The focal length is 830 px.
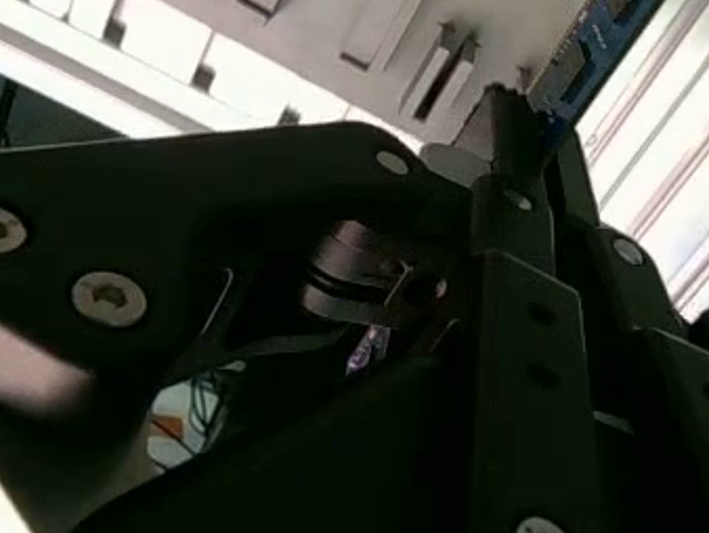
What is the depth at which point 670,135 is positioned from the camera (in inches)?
13.18

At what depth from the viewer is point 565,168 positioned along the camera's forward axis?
144mm

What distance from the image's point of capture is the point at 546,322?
3.80 inches

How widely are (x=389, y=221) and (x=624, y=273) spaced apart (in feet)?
0.122

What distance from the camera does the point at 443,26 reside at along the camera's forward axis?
0.315 metres

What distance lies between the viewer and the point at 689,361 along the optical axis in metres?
0.099

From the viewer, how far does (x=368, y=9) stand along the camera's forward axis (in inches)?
12.30

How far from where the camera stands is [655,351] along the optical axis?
0.100 meters

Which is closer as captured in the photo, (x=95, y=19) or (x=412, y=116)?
(x=412, y=116)

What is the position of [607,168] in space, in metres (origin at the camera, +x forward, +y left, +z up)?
(0.348, -0.109, 0.042)

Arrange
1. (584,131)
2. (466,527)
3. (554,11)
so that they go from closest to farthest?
(466,527) < (554,11) < (584,131)

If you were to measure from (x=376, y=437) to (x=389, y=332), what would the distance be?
0.037 metres

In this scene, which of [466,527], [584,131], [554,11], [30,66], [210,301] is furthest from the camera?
[30,66]

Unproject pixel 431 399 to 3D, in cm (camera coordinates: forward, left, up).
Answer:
(8.7, -0.8, -1.4)

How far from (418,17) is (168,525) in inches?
11.03

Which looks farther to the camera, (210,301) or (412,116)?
(412,116)

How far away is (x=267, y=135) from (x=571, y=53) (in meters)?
0.072

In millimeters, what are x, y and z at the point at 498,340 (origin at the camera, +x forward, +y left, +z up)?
(89, -15, -8)

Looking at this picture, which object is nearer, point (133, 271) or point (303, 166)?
point (133, 271)

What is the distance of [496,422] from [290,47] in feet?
0.915

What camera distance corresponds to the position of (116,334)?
3.02 inches

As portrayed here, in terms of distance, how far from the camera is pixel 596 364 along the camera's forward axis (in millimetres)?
112

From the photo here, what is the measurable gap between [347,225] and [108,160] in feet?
0.103
